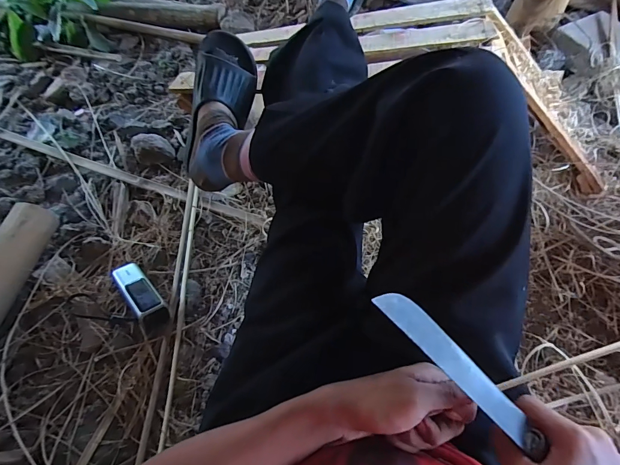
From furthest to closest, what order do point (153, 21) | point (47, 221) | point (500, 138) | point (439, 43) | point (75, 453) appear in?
1. point (153, 21)
2. point (47, 221)
3. point (439, 43)
4. point (75, 453)
5. point (500, 138)

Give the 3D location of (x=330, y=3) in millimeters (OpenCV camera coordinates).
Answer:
(36, -412, 661)

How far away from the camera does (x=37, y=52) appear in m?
1.365

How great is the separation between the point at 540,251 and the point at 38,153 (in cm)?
127.4

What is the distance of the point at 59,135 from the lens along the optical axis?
3.376 ft

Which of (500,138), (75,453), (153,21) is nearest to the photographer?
(500,138)

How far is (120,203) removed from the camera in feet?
2.938

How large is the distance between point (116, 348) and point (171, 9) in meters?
1.243

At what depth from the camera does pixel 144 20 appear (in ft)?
4.496

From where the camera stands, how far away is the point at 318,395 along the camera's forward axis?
0.325 metres

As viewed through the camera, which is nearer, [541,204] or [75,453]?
[75,453]

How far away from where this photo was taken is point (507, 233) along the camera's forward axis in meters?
0.310

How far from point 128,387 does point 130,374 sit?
0.023 meters

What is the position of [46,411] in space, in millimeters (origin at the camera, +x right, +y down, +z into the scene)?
(-451, 308, 628)

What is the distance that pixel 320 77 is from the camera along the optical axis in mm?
584

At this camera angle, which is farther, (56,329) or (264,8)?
(264,8)

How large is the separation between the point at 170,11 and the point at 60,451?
55.10 inches

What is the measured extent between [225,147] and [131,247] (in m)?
0.429

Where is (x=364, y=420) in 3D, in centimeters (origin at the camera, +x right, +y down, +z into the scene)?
(4.5, 15.6, 30.4)

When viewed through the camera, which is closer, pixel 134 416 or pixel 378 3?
pixel 134 416

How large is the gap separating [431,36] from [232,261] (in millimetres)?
613

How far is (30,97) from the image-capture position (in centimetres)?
121.9

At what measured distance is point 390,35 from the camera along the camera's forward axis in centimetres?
76.2
